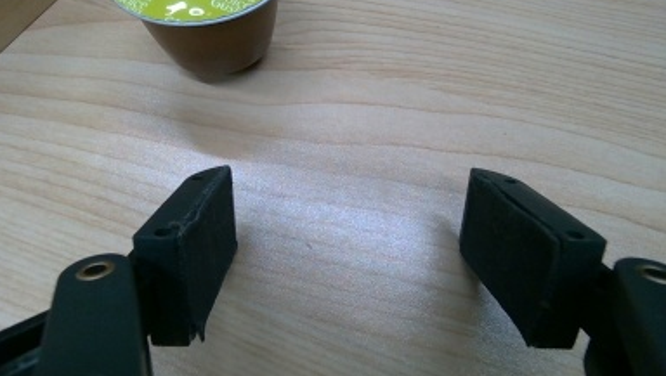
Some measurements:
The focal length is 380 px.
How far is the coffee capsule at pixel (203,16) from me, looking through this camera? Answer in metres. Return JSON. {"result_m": 0.096}
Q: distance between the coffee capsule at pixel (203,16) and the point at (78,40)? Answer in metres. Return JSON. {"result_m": 0.078}
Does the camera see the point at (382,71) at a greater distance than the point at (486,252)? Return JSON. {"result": true}
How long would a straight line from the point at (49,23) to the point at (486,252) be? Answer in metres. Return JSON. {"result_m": 0.177}
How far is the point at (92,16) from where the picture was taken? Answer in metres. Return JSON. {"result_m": 0.146}
